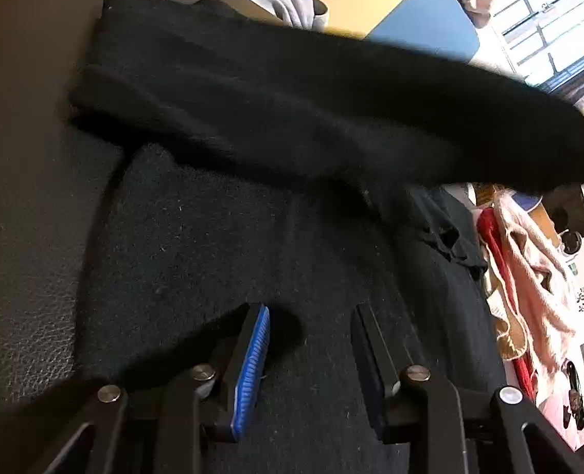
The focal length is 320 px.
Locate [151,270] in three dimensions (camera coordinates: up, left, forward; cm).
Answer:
(-1.4, 5.7, 12.0)

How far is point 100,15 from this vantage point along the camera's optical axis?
5.81 inches

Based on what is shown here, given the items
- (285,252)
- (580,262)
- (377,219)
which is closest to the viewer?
(285,252)

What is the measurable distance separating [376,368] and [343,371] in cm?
7.5

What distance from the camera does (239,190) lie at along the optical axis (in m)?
0.169

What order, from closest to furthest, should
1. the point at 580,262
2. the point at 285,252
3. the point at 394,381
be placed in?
the point at 394,381 < the point at 285,252 < the point at 580,262

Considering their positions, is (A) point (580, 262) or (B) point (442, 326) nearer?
(B) point (442, 326)

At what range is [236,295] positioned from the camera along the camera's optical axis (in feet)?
0.453

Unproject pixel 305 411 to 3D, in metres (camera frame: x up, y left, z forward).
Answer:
(-0.080, -0.005, 0.128)

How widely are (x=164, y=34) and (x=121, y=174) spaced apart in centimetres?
9.5

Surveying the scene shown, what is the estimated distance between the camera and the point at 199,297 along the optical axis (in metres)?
0.127

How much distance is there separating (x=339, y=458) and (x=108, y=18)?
0.916 feet

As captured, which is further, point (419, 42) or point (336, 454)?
point (419, 42)

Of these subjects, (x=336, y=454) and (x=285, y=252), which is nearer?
(x=336, y=454)

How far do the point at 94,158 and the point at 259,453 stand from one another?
14.4 centimetres

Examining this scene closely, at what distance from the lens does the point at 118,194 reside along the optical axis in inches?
4.73

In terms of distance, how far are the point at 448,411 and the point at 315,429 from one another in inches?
3.31

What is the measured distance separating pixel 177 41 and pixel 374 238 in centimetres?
18.9

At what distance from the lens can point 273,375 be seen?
0.130 meters

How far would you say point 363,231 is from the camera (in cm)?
22.1

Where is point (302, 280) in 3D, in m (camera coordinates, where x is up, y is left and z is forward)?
(-0.023, -0.005, 0.166)

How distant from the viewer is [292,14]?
579mm

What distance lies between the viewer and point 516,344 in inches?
13.25
